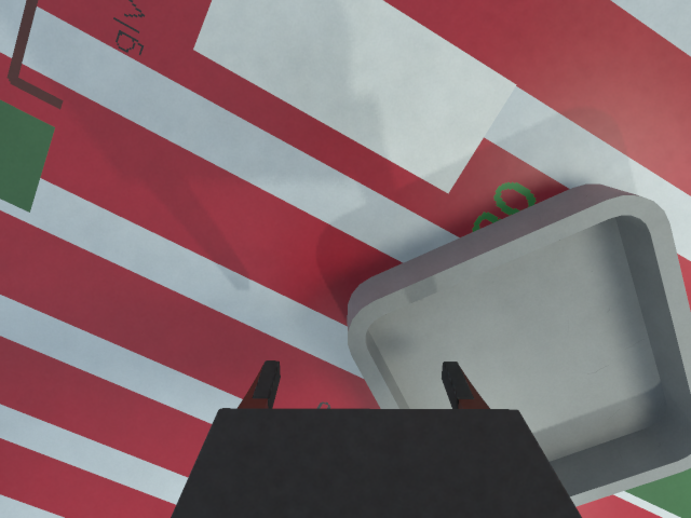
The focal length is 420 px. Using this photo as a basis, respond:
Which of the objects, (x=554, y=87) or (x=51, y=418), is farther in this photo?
(x=51, y=418)

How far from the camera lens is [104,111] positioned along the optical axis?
0.15m

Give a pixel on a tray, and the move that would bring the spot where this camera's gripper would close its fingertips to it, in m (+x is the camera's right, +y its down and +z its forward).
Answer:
(547,334), offset (0.079, -0.010, 0.018)

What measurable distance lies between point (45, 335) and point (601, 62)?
0.24m

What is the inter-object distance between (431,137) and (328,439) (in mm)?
109

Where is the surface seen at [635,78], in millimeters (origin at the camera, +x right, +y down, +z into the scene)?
(100, -62, 145)

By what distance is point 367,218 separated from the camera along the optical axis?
0.532ft

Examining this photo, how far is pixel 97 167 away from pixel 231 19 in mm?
73

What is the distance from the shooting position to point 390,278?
0.525ft

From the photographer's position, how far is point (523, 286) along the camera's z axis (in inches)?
6.63

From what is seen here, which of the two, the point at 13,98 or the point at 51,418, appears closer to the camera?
the point at 13,98

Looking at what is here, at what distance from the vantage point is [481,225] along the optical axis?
16.3cm

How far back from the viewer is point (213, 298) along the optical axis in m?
0.17

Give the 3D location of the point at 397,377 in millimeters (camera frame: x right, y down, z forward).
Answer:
(23, 51, 183)

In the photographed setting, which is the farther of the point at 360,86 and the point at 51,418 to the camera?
the point at 51,418

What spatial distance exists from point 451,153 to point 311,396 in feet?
0.39

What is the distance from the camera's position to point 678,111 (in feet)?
0.49

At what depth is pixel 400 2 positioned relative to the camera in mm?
138
